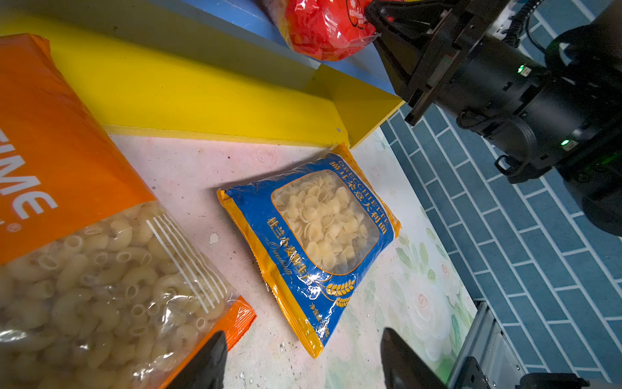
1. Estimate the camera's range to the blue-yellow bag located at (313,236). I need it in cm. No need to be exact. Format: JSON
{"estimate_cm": 25}
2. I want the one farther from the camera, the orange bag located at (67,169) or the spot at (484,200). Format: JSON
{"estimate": "spot at (484,200)"}
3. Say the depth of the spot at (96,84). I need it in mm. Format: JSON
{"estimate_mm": 213}
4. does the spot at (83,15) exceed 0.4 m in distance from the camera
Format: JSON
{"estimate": false}
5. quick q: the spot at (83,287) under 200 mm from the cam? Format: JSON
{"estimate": true}
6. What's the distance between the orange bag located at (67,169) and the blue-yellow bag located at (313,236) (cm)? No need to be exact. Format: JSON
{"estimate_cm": 20}
